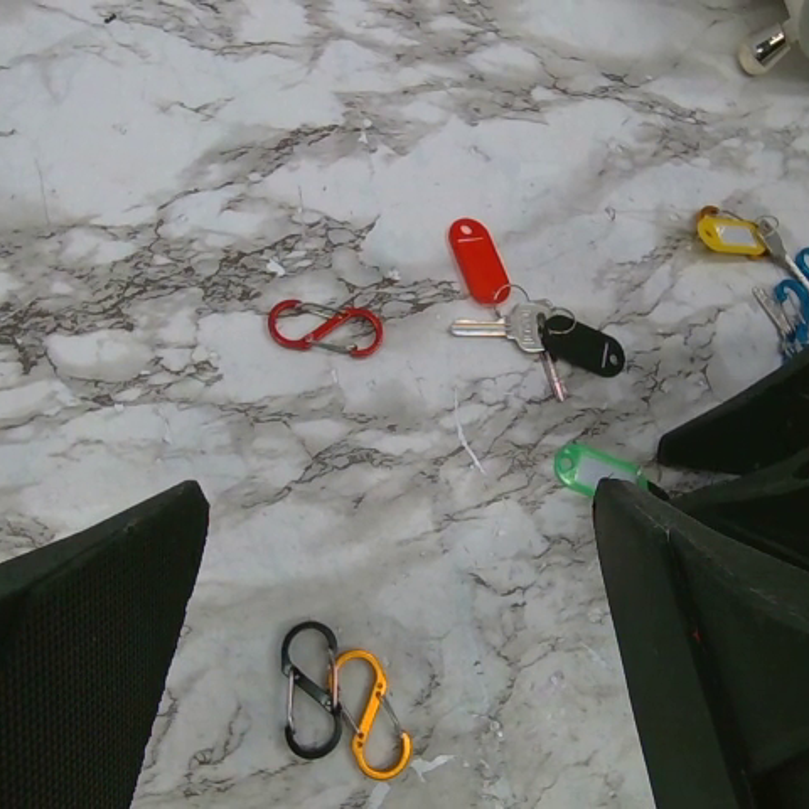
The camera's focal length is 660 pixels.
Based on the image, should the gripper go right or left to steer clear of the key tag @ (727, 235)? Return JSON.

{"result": "left"}

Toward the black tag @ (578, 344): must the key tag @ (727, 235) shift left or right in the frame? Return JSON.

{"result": "left"}

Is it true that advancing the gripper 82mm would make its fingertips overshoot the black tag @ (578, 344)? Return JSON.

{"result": false}

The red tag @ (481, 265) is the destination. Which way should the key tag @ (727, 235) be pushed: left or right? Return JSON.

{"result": "left"}

